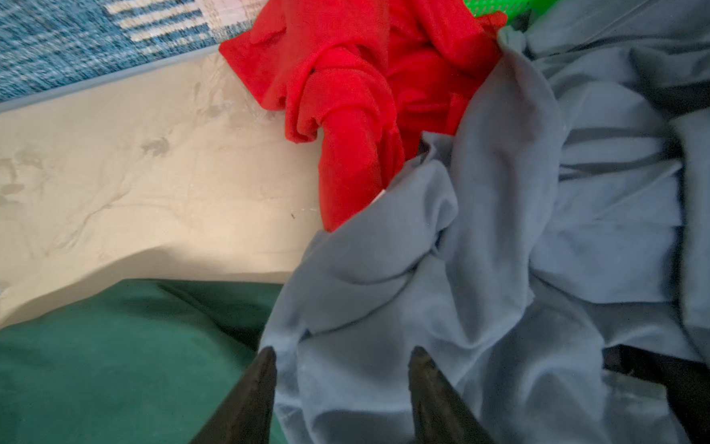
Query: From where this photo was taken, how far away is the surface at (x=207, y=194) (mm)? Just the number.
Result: 224
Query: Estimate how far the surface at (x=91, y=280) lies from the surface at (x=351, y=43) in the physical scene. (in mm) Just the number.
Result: 255
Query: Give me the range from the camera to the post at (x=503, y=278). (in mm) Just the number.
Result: Post not visible.
